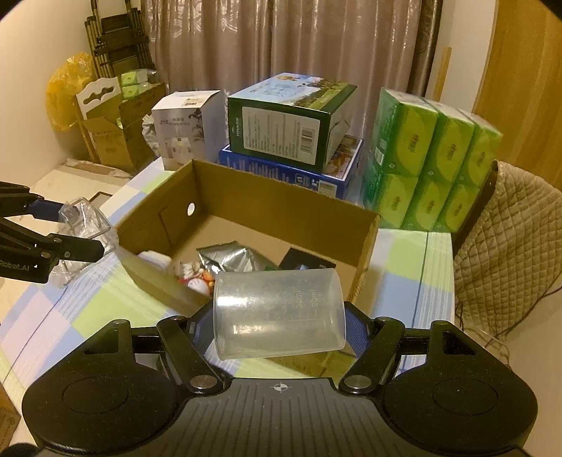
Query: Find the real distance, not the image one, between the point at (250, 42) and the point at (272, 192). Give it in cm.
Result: 111
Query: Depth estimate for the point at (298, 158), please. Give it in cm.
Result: 47
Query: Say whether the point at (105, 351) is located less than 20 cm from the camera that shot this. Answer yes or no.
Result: Yes
